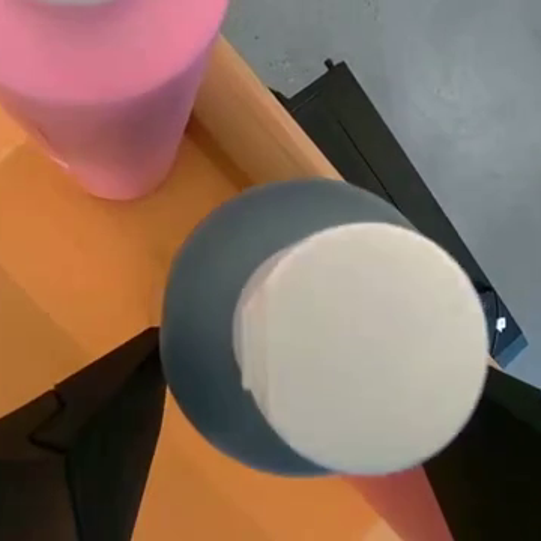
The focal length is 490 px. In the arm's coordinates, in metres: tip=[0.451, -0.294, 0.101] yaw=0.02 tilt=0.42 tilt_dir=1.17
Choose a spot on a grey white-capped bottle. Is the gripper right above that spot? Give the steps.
Grey white-capped bottle: pixel (355, 346)
Where the gripper would land: (286, 349)
Gap right in the image ≈ -0.007 m (measured in the arm's xy plane; from this camera angle, the point appears right of the landing spot)
Gap up in the image ≈ 0.008 m
Image right, in the arm's axes = (cos(yaw), sin(yaw)) = (cos(0.02), sin(0.02)) = (1.000, 0.020)
Image up, in the arm's axes = (-sin(yaw), cos(yaw)) = (-0.020, 1.000)
Move = gap right · image right + gap up · image up = -0.007 · (1.000, 0.020) + 0.008 · (-0.020, 1.000) = (-0.007, 0.008) m
Goal = tip + move = (0.451, -0.294) + (-0.007, 0.008) = (0.444, -0.286) m
Length of the move = √((-0.007)² + 0.008²) = 0.011 m
Lined up (within 0.02 m)? 0.011 < 0.02, so yes
